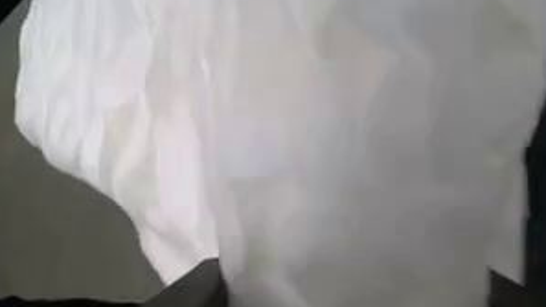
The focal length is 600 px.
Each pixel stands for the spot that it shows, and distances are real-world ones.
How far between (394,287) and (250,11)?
0.173ft

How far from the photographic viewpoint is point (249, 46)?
4.08 inches

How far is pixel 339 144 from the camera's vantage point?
0.318 feet

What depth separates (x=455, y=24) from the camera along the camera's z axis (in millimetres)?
96

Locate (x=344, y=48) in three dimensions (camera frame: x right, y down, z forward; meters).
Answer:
(0.011, -0.017, 0.096)

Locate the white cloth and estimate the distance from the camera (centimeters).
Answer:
[315,129], 9.8 centimeters

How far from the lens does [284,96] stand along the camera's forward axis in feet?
0.33

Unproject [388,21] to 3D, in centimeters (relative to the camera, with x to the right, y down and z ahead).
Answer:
(1.8, -2.1, 9.4)

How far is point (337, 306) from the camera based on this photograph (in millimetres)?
98

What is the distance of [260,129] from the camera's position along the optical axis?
10.2 centimetres

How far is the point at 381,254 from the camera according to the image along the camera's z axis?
3.84 inches

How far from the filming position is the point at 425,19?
0.311ft

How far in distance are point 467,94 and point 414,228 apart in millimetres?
23

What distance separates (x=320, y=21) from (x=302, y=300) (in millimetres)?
46
